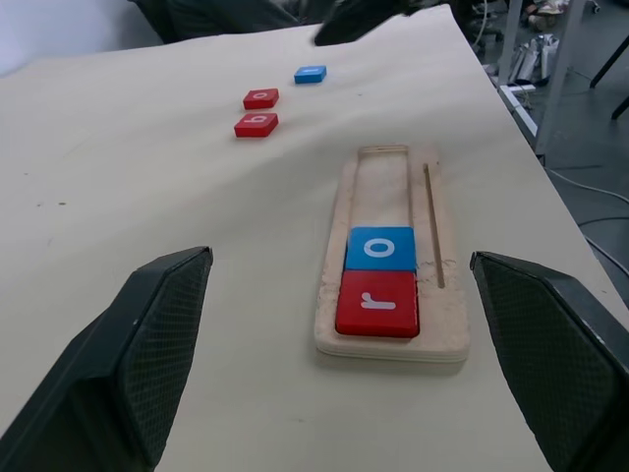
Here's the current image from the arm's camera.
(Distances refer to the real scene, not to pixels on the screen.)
The distance from the point at <364, 20> to the point at <582, 243> is 8 inches.
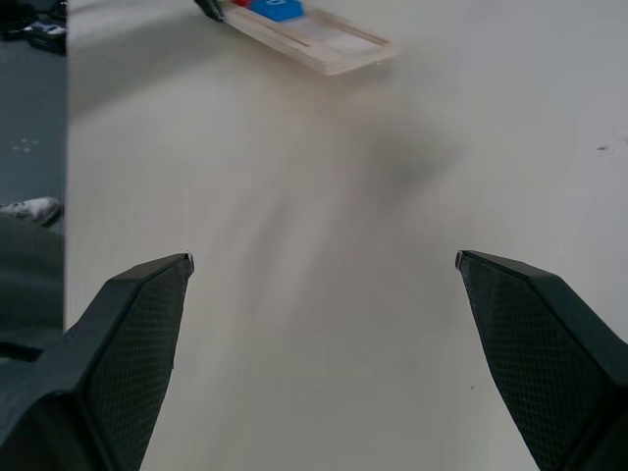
The distance from the point at <131, 397> to the point at <341, 198> is 7 inches.
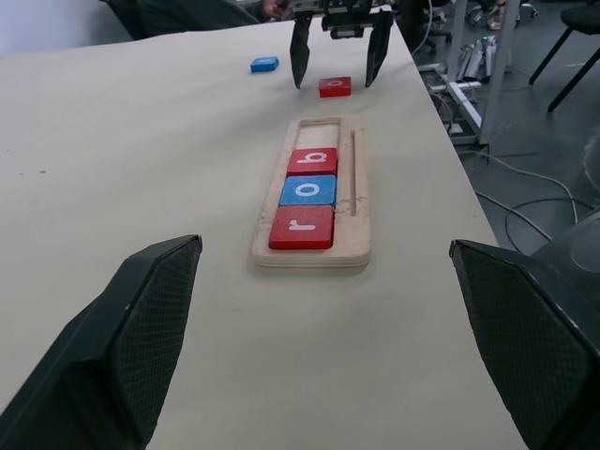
The distance from the point at <297, 45> to the point at <293, 287> is 11 inches.
